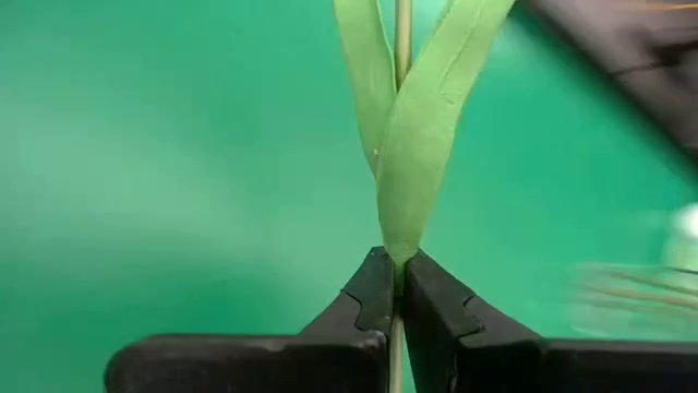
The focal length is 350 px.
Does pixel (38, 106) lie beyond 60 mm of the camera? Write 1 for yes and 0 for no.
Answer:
1
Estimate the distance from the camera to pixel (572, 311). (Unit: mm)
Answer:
Approximately 272 mm.
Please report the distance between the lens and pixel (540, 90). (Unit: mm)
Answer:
Approximately 302 mm.
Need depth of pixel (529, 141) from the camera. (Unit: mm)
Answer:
Approximately 285 mm.
